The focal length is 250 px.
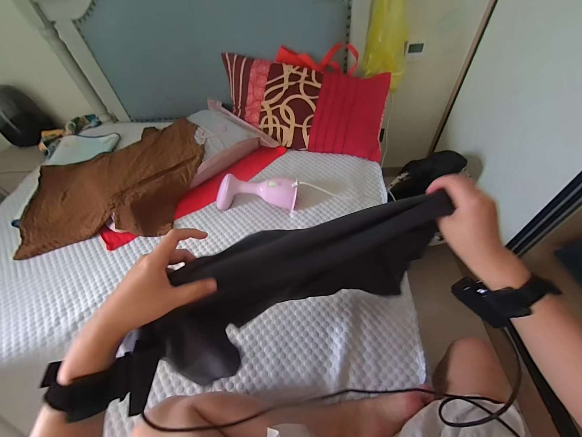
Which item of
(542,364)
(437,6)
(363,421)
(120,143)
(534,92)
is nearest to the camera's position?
(542,364)

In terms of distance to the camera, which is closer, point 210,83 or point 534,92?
point 534,92

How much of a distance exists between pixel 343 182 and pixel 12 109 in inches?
68.32

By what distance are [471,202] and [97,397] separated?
0.458 metres

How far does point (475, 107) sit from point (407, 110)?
29.1 cm

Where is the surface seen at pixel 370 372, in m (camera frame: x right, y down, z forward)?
(0.175, 0.337, 0.552)

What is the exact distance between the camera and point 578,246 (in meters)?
0.789

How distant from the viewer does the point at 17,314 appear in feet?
2.238

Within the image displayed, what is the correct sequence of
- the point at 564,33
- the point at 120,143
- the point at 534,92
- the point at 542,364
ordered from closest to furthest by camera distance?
the point at 542,364 → the point at 564,33 → the point at 534,92 → the point at 120,143

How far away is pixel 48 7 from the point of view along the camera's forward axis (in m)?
0.994

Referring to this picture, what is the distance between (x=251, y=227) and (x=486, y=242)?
0.613 m

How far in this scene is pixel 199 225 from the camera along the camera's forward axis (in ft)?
2.715

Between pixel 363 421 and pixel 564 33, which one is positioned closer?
pixel 363 421

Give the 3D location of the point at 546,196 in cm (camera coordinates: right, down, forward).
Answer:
(92.3, -8.0, 90.7)

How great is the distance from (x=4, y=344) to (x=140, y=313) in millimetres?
718

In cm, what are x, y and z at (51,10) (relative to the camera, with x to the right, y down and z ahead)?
(-95.8, -83.1, 100.4)

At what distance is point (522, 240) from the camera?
2.520 feet

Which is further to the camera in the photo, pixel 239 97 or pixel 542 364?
pixel 239 97

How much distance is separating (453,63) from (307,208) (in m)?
0.882

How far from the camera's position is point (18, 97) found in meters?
1.322

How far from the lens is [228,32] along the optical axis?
1.125 m

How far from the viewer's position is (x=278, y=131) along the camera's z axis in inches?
39.56

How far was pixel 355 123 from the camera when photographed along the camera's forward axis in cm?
93.1
